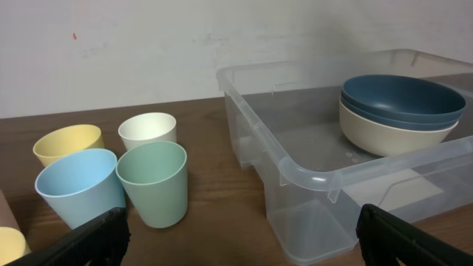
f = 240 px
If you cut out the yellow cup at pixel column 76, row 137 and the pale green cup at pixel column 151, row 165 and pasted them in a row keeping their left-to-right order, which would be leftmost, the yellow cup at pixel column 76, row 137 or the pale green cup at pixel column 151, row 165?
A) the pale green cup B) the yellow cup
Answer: B
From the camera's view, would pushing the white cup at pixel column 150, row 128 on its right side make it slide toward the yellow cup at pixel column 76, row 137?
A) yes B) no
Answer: A
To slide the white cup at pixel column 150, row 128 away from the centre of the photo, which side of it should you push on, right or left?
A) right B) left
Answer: A
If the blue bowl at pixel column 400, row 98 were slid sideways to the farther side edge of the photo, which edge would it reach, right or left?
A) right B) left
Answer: B
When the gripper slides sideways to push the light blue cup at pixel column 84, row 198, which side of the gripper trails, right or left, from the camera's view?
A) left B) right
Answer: B
